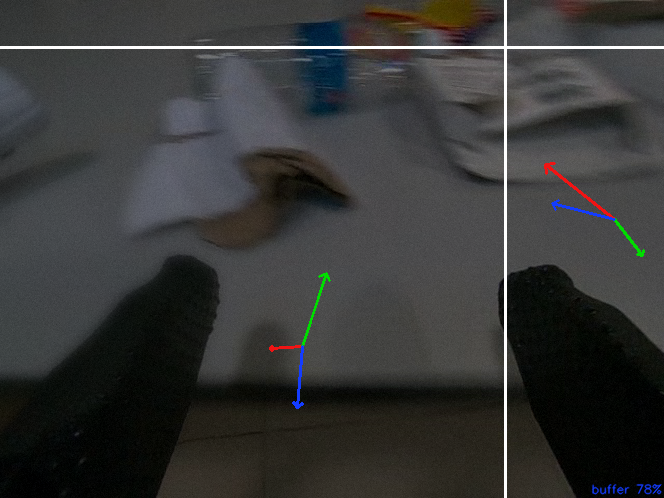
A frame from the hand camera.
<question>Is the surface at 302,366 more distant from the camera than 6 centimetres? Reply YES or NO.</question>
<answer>YES.</answer>
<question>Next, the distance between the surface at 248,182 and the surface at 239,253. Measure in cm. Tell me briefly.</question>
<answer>Somewhere around 3.7 centimetres.</answer>
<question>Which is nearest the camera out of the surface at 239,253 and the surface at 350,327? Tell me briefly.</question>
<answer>The closer one is the surface at 350,327.</answer>
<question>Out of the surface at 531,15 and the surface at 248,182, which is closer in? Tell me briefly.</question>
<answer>Looks like the surface at 248,182.</answer>
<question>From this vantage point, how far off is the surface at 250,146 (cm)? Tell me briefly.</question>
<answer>The surface at 250,146 sits about 17.6 centimetres away.</answer>
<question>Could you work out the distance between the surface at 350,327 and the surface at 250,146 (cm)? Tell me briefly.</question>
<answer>Around 8.5 centimetres.</answer>
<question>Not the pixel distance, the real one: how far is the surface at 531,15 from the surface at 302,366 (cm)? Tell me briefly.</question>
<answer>The distance is about 30.1 centimetres.</answer>
